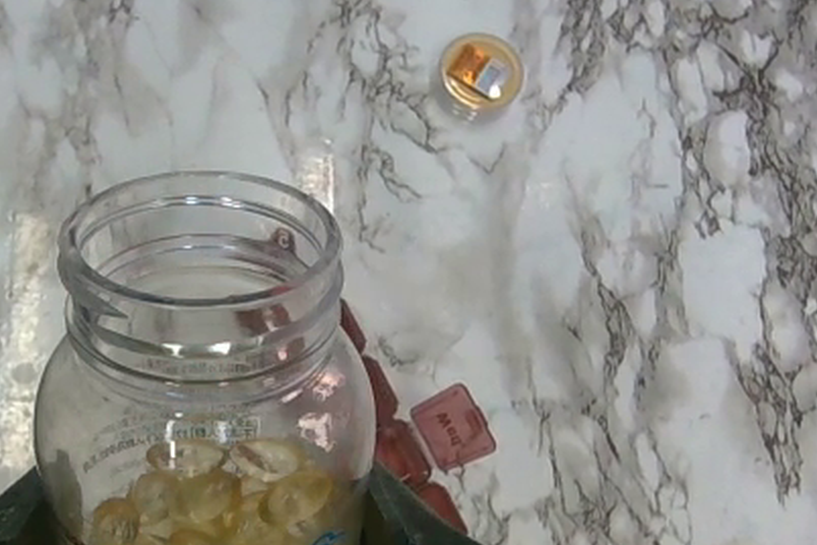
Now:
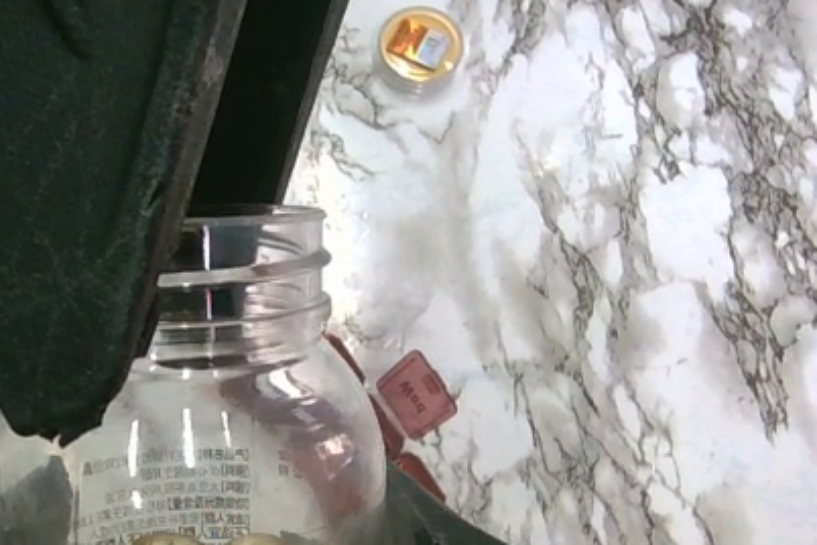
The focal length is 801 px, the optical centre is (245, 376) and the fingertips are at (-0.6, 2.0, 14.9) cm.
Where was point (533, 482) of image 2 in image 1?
[550, 522]
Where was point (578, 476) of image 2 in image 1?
[594, 520]
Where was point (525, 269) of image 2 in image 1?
[561, 309]
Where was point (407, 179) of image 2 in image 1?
[453, 206]
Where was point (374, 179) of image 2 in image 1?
[421, 202]
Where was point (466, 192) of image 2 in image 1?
[510, 225]
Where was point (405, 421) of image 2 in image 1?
[435, 451]
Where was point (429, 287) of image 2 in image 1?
[466, 317]
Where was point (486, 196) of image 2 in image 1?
[530, 231]
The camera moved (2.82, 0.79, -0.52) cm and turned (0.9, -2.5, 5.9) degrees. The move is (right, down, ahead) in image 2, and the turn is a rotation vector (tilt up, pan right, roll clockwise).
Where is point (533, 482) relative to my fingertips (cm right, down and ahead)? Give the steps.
Match in image 1: (550, 522)
Lens distortion: small
With the camera's turn undone = (550, 522) rotated by (-0.9, 2.5, -5.9) degrees = (606, 503)
Parallax in x = 606 − 533 = 73 px
Pixels from centre = 606 − 245 = 361 px
Depth = (focal length × move right − pixels from centre × move ahead) / parallax = (801 × 2.82 − 361 × (-0.52)) / 73 = (2258.82 − (-187.72)) / 73 = 2446.54 / 73 = 33.5 cm
Right of the camera = (x − centre x) × depth / focal length = (533 − 245) × 33.5 / 801 = 12.0 cm
Down from the camera = (y − centre y) × depth / focal length = (482 − 376) × 33.5 / 801 = 4.4 cm
Offset = (right, down, depth) − fingertips = (12.0, 4.4, 33.5) − (-0.6, 2.0, 14.9) = (12.6, 2.4, 18.6) cm
Would closing now pinch that exact spot? no
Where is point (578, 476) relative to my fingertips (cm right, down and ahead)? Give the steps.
Match in image 1: (594, 520)
Lens distortion: small
With the camera's turn undone = (594, 520) rotated by (-0.9, 2.5, -5.9) degrees = (651, 497)
Parallax in x = 651 − 578 = 73 px
Pixels from centre = 651 − 245 = 406 px
Depth = (focal length × move right − pixels from centre × move ahead) / parallax = (801 × 2.82 − 406 × (-0.52)) / 73 = (2258.82 − (-211.12)) / 73 = 2469.94 / 73 = 33.8 cm
Right of the camera ≈ 14.2 cm
Down from the camera ≈ 4.3 cm
Offset = (right, down, depth) − fingertips = (14.2, 4.3, 33.8) − (-0.6, 2.0, 14.9) = (14.8, 2.3, 18.9) cm
Would closing now pinch that exact spot? no
